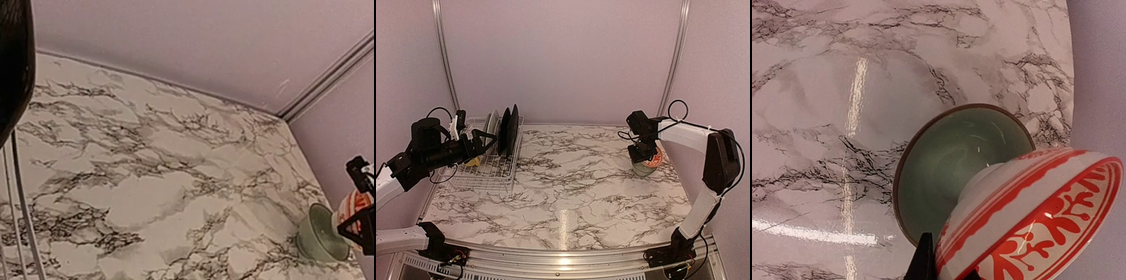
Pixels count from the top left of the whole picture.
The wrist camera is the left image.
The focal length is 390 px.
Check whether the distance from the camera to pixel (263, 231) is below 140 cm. yes
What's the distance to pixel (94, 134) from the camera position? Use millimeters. 536 mm
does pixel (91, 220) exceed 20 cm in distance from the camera yes
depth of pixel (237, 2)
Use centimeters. 66.2 cm
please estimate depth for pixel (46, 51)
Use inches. 23.0 in
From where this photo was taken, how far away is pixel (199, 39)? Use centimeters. 71.0 cm
